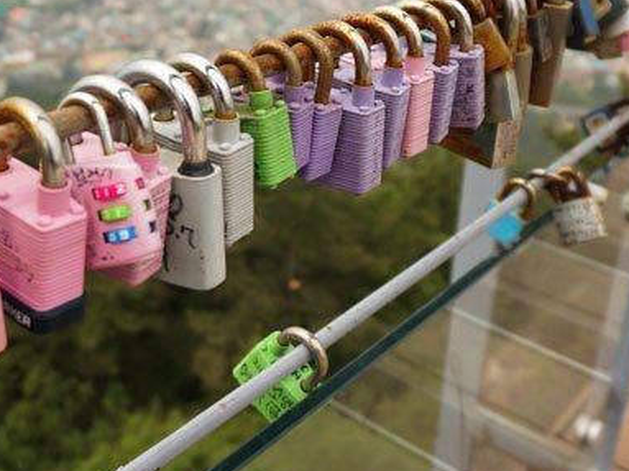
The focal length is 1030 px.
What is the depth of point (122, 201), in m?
0.34
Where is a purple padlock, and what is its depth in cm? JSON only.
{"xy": [357, 118], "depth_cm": 43.4}
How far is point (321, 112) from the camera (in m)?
0.43
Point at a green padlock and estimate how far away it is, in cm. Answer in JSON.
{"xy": [263, 122], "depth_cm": 40.0}
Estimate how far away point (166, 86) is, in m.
0.37
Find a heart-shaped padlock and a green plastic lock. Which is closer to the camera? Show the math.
Heart-shaped padlock: pixel (112, 199), depth ~ 34.3 cm
Green plastic lock: pixel (281, 388), depth ~ 44.9 cm
Depths: 34.3 < 44.9
Answer: heart-shaped padlock
